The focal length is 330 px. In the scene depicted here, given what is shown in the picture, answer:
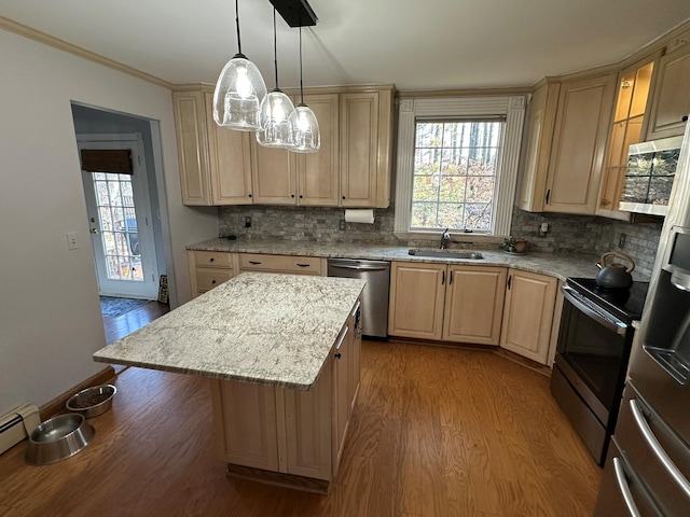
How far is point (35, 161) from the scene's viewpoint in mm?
1996

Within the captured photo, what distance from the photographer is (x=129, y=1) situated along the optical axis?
1634mm

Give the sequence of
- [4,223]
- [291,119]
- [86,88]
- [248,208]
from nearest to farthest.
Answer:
[291,119] → [4,223] → [86,88] → [248,208]

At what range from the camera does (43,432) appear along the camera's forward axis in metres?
1.93

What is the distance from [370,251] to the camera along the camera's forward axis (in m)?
3.19

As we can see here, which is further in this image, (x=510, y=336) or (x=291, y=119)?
(x=510, y=336)

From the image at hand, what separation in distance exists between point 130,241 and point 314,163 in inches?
104

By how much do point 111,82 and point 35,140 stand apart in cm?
77

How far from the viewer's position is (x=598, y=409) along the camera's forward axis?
1.81 metres

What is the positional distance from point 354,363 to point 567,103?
2.57m

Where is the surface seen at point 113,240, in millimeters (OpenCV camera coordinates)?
(-2918, -224, 4188)

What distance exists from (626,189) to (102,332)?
12.3 feet

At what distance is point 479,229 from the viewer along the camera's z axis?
3.39m

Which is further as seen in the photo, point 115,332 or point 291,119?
point 115,332

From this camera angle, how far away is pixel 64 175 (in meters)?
2.17

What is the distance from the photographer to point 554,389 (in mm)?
2340

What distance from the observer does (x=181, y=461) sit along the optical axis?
71.2 inches

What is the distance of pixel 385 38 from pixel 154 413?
2.80 meters

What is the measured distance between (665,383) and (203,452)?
212 centimetres

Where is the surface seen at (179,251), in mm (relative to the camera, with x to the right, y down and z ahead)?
(-1626, -69, 3262)

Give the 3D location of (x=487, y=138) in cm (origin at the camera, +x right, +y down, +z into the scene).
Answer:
(138, -116, 321)

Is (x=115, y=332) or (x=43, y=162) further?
(x=115, y=332)

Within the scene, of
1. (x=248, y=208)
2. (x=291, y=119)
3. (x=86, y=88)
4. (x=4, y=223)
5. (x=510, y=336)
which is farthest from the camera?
(x=248, y=208)
